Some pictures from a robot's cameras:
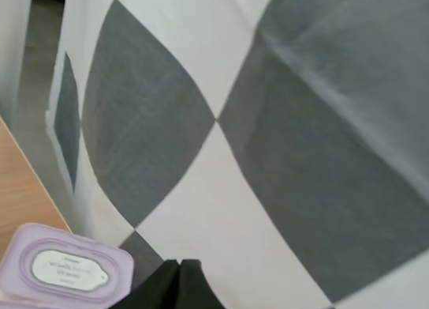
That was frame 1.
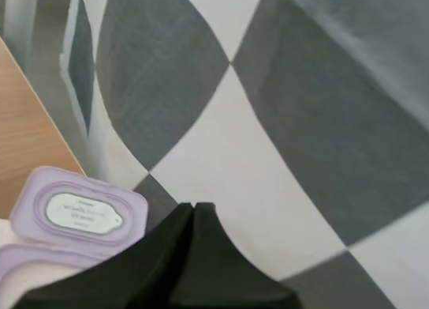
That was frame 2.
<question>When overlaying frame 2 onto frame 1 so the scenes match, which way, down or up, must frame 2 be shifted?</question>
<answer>down</answer>
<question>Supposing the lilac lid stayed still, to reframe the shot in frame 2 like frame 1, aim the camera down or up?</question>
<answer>up</answer>
